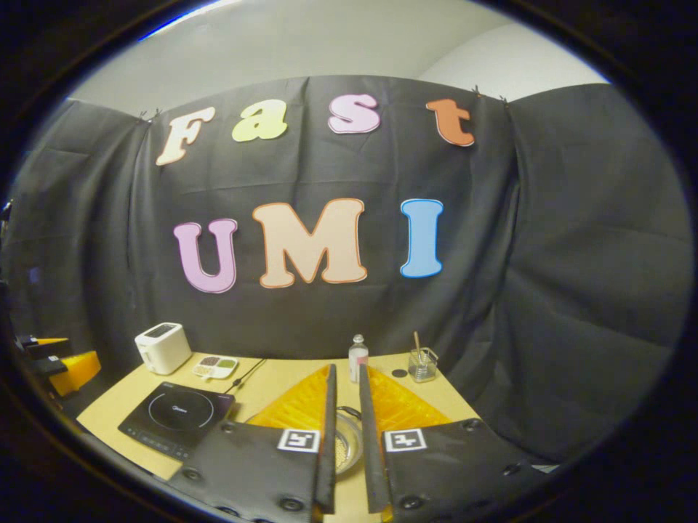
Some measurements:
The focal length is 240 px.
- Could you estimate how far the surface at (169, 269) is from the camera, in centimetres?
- 74.7 centimetres
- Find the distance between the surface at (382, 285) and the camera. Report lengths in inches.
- 31.9 inches
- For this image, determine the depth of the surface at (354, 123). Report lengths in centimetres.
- 74.6 centimetres
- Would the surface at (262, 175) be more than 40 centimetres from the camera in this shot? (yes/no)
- yes
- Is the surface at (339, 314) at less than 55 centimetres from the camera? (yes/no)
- no
